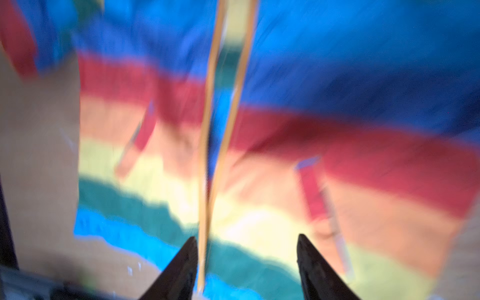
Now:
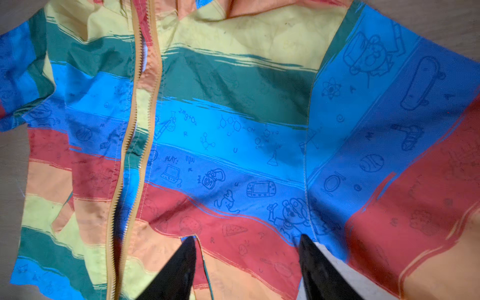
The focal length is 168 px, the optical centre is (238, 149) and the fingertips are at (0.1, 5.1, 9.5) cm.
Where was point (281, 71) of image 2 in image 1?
out of view
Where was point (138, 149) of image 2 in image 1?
[232, 62]
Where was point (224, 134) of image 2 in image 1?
[363, 24]
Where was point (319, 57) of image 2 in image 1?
out of view
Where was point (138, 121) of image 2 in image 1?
[229, 26]
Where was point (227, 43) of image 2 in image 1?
out of view
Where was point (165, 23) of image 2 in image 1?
out of view
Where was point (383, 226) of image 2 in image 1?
out of view
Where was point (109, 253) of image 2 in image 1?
[202, 190]
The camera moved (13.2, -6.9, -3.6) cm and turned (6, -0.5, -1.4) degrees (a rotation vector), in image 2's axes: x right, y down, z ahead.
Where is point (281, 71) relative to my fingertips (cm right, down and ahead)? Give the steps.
Same point in image 1: out of view, so can't triangulate
Estimated depth ≈ 17.3 cm
Right of the camera ≈ 4.4 cm
Down from the camera ≈ -7.5 cm
From the fingertips = (right, down, depth) - fingertips = (4.4, -7.5, 17.3) - (0.1, 5.1, 9.5) = (4.3, -12.6, 7.8) cm
If I closed now, would that point be between the fingertips? no
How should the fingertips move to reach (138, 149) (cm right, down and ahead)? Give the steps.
Same point in image 1: (232, 62)
Lens distortion: small
Corrected for the turn = (232, 62) rotated by (-6, 0.5, 1.4) degrees = (236, 83)
Disparity in x = 236 - 138 = 98 px
Pixels from centre = 236 - 238 = -2 px
Depth = (focal length × move right - pixels from centre × move ahead) / disparity = (168 × 13.2 - (-2) × (-3.6)) / 98 = (2217.6 - 7.2) / 98 = 2210.4 / 98 = 22.6 cm
Right of the camera = (x - centre x) × depth / focal length = (138 - 238) × 22.6 / 168 = -13.5 cm
Down from the camera = (y - centre y) × depth / focal length = (149 - 149) × 22.6 / 168 = 0.0 cm
From the fingertips = (right, down, depth) - fingertips = (-13.5, 0.0, 22.6) - (0.1, 5.1, 9.5) = (-13.6, -5.1, 13.1) cm
If I closed now, would that point be between the fingertips? no
